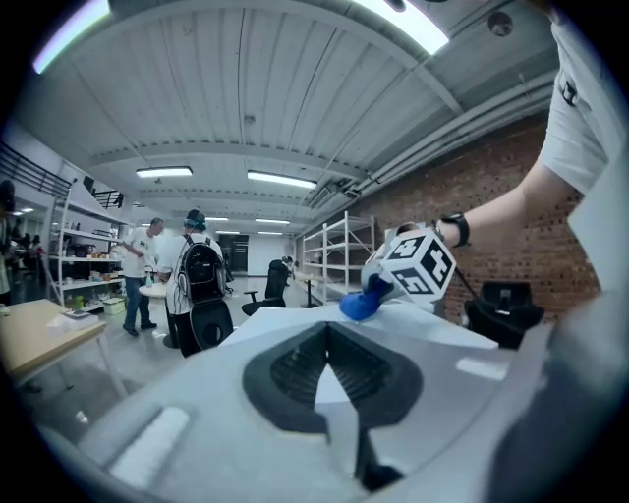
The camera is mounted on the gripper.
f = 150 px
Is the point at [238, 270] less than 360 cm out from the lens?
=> No.
